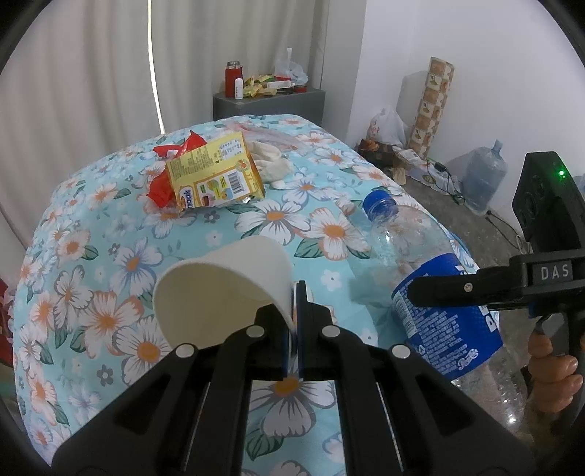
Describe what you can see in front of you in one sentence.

A black gripper is over a light blue flowered cloth on which lie a round white object, a clear bottle with a blue label and some crumpled packets, with curtains and a white wall behind.

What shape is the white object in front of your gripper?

Round, like a disc or shallow bowl

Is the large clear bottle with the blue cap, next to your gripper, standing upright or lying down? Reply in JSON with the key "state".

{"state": "lying down"}

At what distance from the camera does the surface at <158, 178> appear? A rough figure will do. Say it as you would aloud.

twenty-five centimetres

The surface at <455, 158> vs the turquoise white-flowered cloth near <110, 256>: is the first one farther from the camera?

yep

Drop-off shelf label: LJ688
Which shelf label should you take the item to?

LJ688

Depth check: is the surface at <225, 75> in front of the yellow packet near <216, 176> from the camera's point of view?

nope

